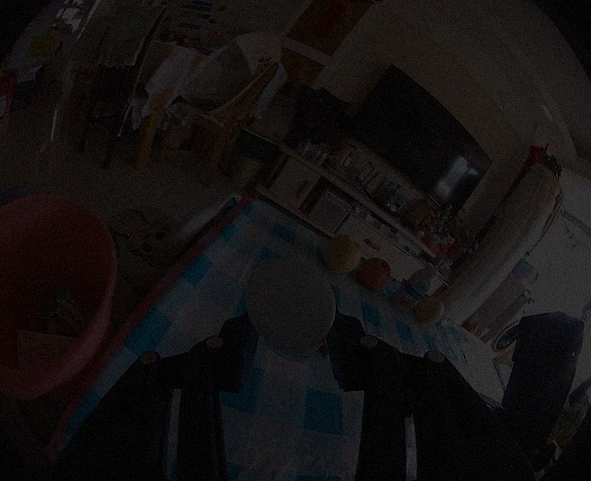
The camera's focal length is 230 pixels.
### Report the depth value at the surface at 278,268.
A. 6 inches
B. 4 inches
B

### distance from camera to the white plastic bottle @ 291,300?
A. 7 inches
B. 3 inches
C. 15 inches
B

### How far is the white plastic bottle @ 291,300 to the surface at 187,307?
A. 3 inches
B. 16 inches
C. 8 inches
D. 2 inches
C

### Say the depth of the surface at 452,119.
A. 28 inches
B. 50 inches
B

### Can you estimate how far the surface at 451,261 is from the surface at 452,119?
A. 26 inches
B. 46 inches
B

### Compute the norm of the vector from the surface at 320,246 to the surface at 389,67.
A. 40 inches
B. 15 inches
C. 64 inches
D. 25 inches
C

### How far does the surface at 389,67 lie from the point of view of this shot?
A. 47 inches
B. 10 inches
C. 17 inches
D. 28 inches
A

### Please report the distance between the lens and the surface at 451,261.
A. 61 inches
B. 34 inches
A

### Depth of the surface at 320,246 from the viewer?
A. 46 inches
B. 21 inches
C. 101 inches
B

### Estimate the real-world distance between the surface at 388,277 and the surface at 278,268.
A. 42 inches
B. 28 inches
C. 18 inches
C

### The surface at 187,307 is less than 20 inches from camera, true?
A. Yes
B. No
A

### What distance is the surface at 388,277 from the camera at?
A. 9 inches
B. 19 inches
B

